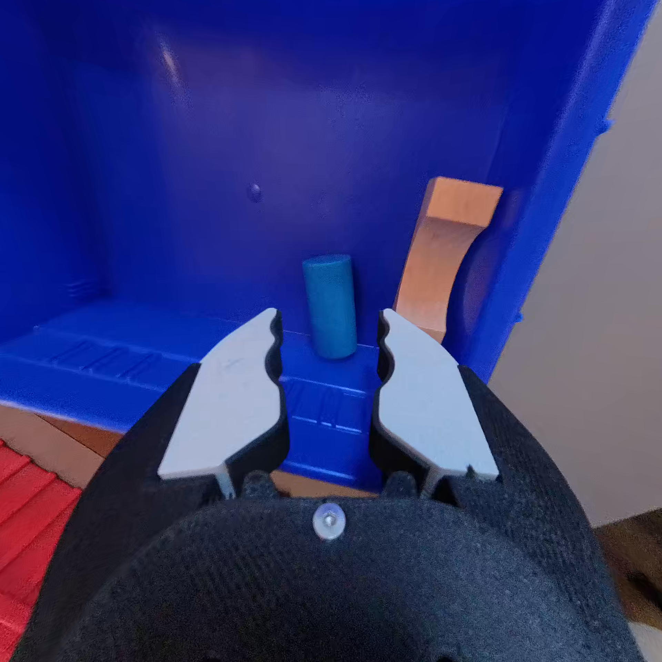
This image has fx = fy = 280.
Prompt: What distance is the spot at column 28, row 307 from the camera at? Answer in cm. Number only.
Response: 17.9

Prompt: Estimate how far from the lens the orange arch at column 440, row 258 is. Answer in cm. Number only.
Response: 15.9

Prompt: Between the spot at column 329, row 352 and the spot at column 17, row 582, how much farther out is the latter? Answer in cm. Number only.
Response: 7.4

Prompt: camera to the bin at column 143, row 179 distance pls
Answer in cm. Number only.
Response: 18.1

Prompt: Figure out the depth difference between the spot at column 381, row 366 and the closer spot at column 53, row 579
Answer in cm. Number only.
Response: 6.0

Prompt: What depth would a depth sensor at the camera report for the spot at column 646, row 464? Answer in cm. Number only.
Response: 20.6

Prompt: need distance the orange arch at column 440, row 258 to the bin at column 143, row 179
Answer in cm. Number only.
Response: 19.4

